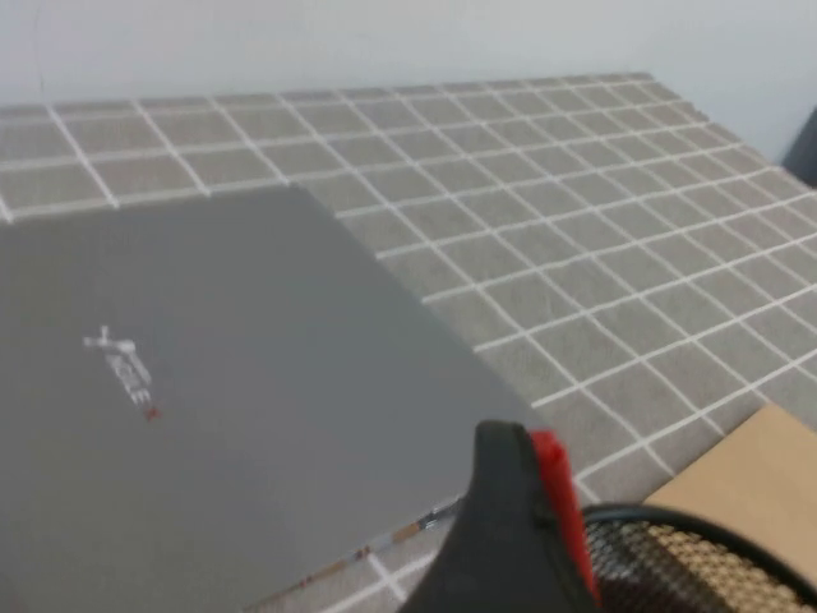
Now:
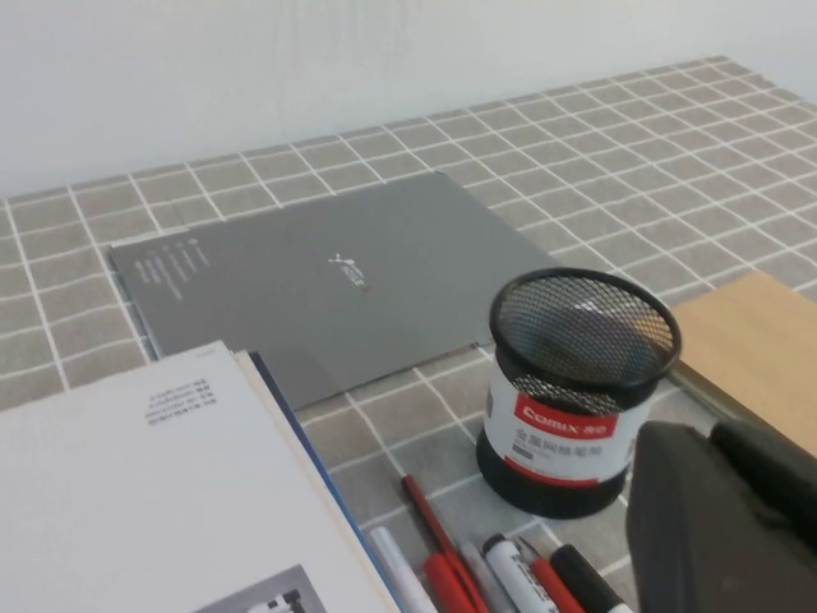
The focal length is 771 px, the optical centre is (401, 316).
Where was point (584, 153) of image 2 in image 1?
[504, 182]
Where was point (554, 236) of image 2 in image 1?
[480, 318]
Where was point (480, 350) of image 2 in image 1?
[373, 561]
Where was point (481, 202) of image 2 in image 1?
[365, 245]
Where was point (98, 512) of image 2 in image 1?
out of view
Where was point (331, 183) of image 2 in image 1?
[111, 183]
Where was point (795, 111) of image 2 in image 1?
[740, 157]
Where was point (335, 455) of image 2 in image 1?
out of view
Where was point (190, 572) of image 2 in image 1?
out of view
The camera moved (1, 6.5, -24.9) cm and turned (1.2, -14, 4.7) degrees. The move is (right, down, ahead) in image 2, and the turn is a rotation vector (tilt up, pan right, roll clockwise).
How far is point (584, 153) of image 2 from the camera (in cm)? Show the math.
Match in image 1: (504, 182)
Lens distortion: small
Corrected for the turn = (504, 182) rotated by (-1.2, 14, -4.7) degrees = (694, 174)
Parallax in x = 694 - 584 = 110 px
Pixels from centre = 694 - 401 = 293 px
Depth = (focal length * move right - pixels from centre * move ahead) / parallax = (771 * 1 - 293 * (-24.9)) / 110 = (771 - (-7295.7)) / 110 = 8066.7 / 110 = 73.3 cm
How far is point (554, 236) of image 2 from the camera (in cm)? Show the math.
Match in image 1: (480, 318)
Lens distortion: small
Corrected for the turn = (480, 318) rotated by (-1.2, 14, -4.7) degrees = (680, 320)
Parallax in x = 680 - 554 = 126 px
Pixels from centre = 680 - 401 = 279 px
Depth = (focal length * move right - pixels from centre * move ahead) / parallax = (771 * 1 - 279 * (-24.9)) / 126 = (771 - (-6947.1)) / 126 = 7718.1 / 126 = 61.3 cm
